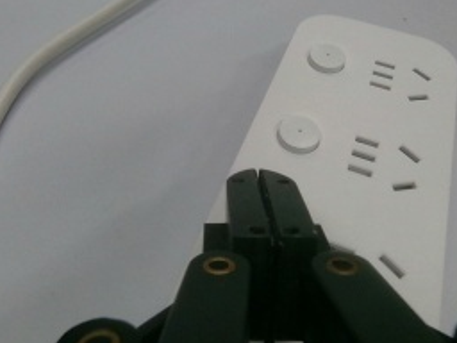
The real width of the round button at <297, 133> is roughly 15 mm.
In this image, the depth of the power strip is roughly 135 mm.
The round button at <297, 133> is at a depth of 131 mm.
